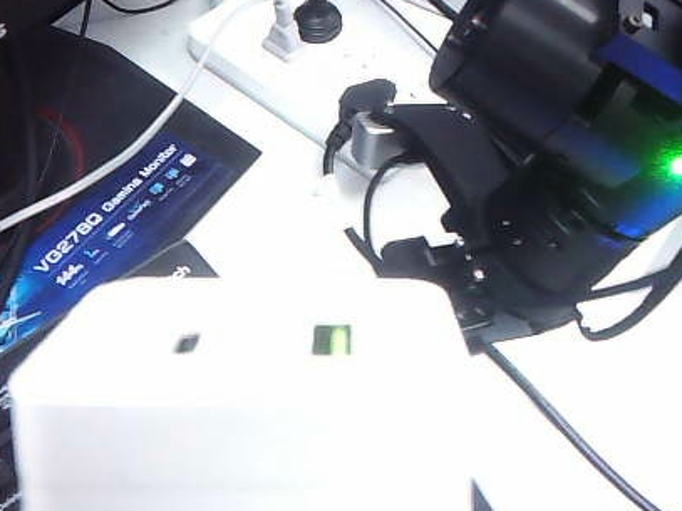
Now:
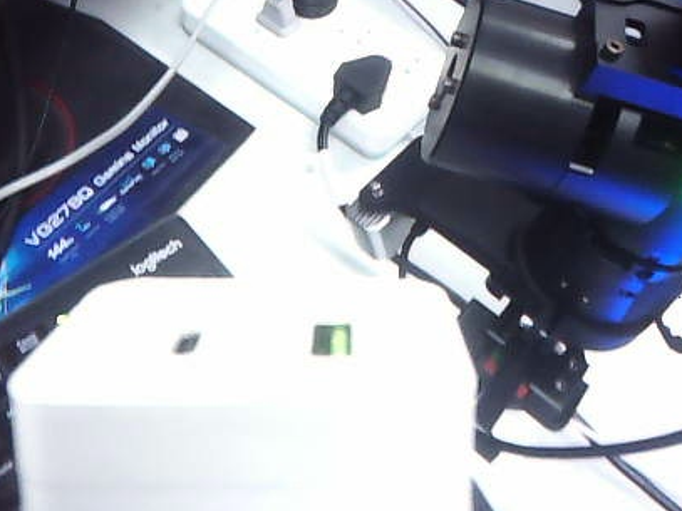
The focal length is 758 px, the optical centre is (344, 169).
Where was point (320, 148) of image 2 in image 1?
[326, 172]
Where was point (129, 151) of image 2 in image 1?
[138, 177]
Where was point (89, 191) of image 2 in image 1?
[98, 217]
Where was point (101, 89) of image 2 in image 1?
[109, 115]
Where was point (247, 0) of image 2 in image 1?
[253, 26]
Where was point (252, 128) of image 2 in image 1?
[258, 152]
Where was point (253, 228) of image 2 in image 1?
[261, 252]
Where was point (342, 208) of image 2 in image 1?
[347, 232]
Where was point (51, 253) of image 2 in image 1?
[60, 280]
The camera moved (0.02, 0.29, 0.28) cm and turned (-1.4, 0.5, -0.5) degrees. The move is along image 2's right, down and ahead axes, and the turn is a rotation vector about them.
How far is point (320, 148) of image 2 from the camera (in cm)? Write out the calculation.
In image 1: (326, 172)
Lens distortion: small
With the camera's turn undone = (326, 172) rotated by (1.4, -0.5, 0.5) degrees = (319, 153)
Parallax in y = 153 - 148 = 5 px, too small to triangulate
Estimated depth: about 45.1 cm
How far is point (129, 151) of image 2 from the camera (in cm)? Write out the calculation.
In image 1: (138, 177)
Lens distortion: small
With the camera's turn undone = (138, 177) rotated by (1.4, -0.5, 0.5) degrees = (131, 157)
Parallax in y = 157 - 151 = 6 px, too small to triangulate
Estimated depth: about 45.8 cm
